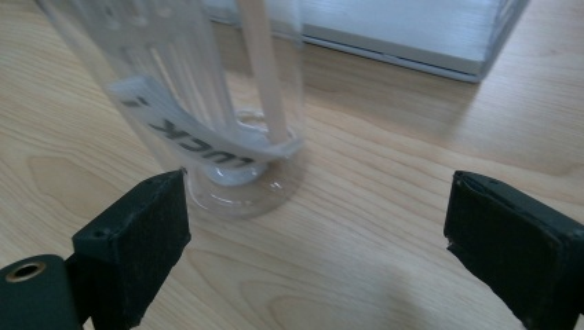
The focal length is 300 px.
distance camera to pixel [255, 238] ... 144 millimetres.
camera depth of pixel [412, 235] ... 136 millimetres.
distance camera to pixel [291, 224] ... 146 millimetres.
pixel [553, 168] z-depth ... 148 millimetres.
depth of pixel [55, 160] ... 188 millimetres.
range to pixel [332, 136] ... 175 millimetres.
